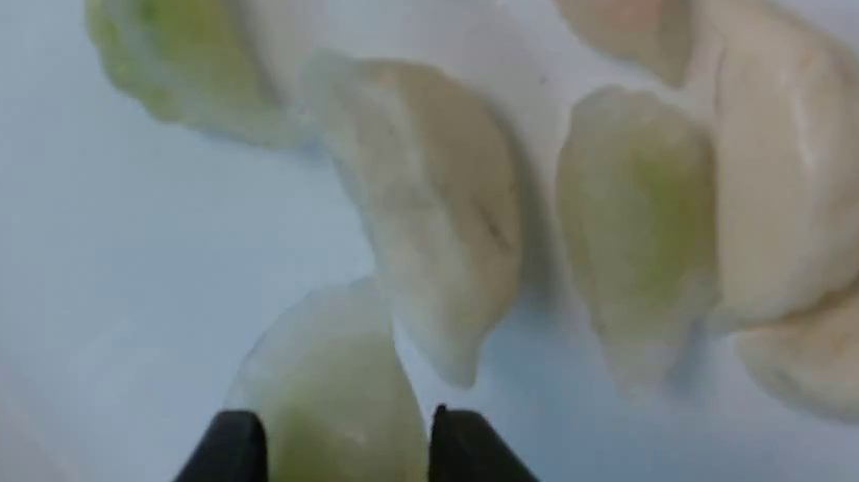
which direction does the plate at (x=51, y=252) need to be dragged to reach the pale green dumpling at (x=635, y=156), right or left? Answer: right
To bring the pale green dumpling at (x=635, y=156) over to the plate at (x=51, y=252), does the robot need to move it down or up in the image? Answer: down
